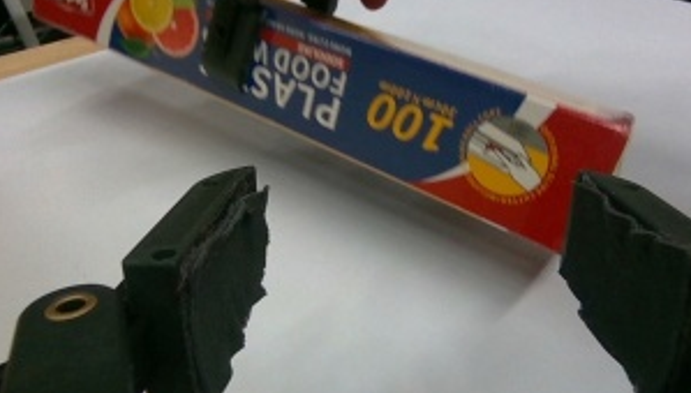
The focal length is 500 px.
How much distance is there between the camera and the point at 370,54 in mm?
204

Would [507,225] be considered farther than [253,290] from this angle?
Yes

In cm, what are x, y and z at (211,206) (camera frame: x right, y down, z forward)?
(-2.2, 0.2, 8.5)

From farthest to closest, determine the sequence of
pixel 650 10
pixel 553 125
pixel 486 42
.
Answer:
1. pixel 650 10
2. pixel 486 42
3. pixel 553 125

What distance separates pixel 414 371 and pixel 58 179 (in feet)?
0.752

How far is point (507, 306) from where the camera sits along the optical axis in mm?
216

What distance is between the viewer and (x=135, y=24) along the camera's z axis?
0.886ft

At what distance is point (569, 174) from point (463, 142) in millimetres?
42

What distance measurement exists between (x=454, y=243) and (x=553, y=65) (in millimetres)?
213

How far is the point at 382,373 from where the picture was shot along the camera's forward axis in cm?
19.5

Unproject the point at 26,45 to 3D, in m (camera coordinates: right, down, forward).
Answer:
(-1.001, -0.476, 1.603)

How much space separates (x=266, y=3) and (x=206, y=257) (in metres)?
0.176

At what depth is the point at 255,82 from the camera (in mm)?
236

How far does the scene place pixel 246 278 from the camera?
0.093m

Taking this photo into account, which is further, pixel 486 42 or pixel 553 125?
pixel 486 42

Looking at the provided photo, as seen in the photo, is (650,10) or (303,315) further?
(650,10)

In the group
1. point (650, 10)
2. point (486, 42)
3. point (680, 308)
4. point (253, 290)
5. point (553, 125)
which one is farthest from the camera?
point (650, 10)

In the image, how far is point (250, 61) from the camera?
23.4 cm

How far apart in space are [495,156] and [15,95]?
0.350 meters

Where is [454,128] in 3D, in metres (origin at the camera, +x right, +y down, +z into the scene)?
(0.044, -0.028, 0.201)

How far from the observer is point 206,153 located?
1.012 feet

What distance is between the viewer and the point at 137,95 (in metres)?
0.364
